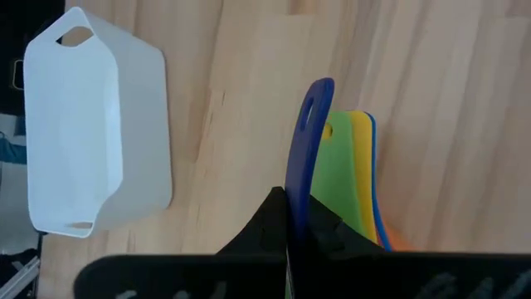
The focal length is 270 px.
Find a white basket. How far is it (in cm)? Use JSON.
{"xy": [92, 124], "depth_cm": 34.3}
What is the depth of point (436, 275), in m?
0.036
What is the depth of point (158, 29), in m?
0.294
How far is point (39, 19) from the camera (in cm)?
41.0
